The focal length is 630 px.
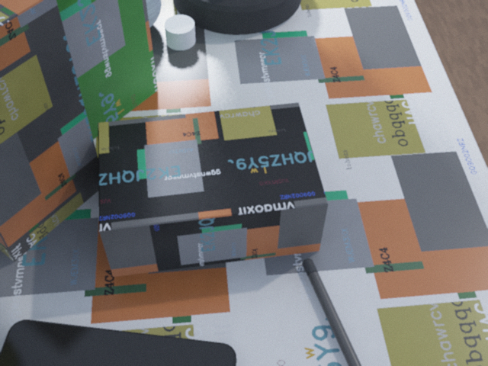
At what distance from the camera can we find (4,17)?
0.37 metres

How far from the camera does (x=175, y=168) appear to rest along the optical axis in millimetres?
461

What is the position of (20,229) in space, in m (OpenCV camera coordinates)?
(-0.166, 0.034, 0.470)

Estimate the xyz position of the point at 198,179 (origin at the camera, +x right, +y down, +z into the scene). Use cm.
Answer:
(-3.3, -0.2, 45.5)

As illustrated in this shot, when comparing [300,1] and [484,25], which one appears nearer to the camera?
[300,1]

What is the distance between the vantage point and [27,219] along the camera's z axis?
47.0cm

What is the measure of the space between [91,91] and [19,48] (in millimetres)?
144

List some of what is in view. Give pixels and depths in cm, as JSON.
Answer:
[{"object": "box", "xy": [208, 189], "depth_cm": 45.0}]

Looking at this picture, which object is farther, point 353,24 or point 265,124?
point 353,24

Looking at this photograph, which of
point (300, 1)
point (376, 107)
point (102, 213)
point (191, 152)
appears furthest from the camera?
point (300, 1)

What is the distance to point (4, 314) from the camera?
18.00 inches

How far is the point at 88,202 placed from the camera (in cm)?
52.0

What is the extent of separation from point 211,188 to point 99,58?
6.11 inches

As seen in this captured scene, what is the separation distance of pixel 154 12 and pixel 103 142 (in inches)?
8.18

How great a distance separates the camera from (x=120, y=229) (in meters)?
0.43

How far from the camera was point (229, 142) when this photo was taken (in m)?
0.48

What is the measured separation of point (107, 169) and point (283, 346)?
178 mm

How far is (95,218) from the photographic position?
1.674 feet
